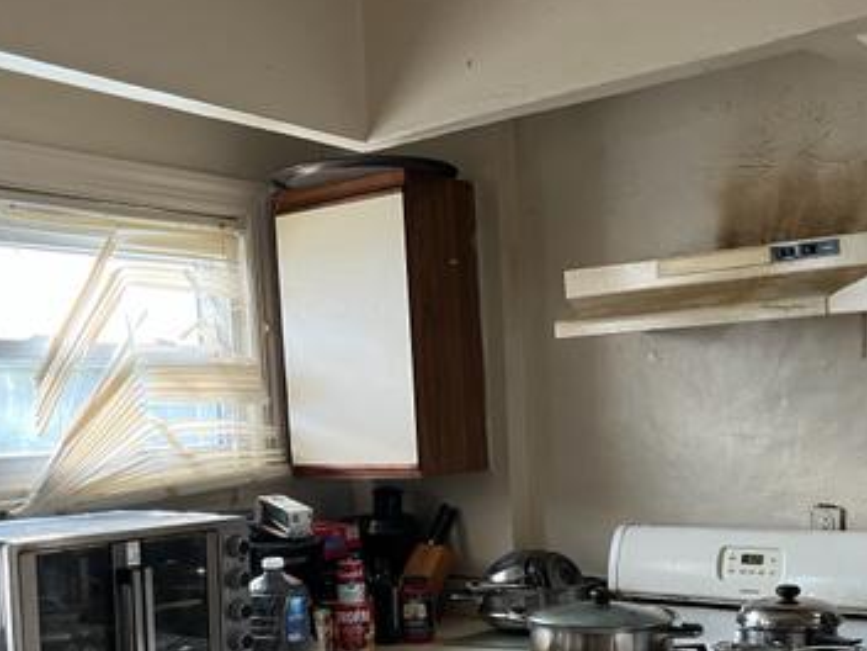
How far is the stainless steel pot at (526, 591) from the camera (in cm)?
291.8
